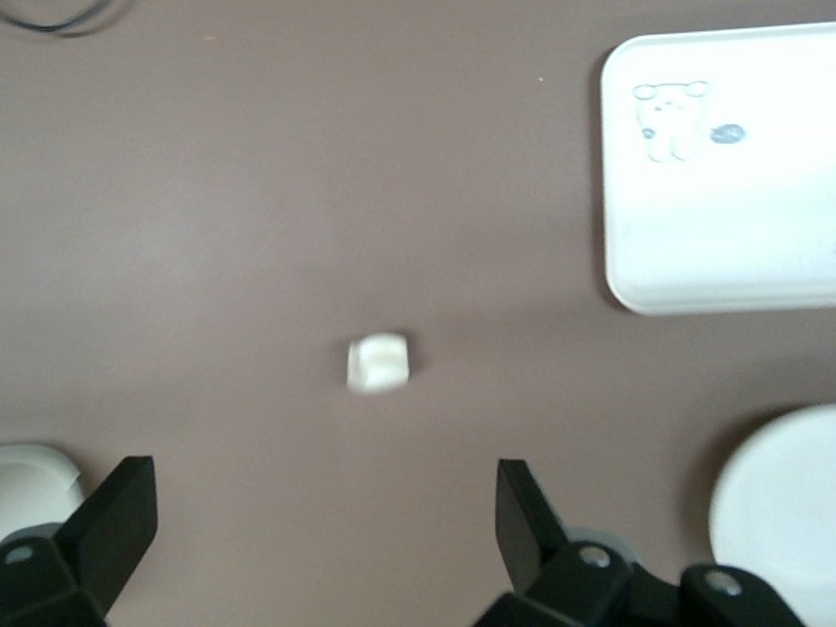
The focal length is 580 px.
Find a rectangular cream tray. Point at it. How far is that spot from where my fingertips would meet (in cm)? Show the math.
Where the fingertips would meet: pixel (325, 493), depth ≈ 16.4 cm
Rectangular cream tray: pixel (717, 177), depth ≈ 47.1 cm
Forward = object depth - fingertip depth = 47.1 - 16.4 = 30.7 cm
Right of the fingertips ≈ 30.1 cm
Down from the fingertips ≈ -14.2 cm
Straight-line distance = sqrt(forward^2 + right^2 + down^2) = sqrt(30.7^2 + 30.1^2 + (-14.2)^2) = 45.3 cm
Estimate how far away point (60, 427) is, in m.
0.51
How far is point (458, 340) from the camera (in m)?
0.49
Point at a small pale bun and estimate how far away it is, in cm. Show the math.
Pixel: (379, 362)
Opposite edges: (347, 363), (409, 363)
Size in the image = 409 - 347 = 62 px
Actual size ≈ 5.2 cm
Depth = focal length * actual size / size in the image = 580 * 5.2 / 62 = 48.6 cm
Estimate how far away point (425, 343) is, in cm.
49.4
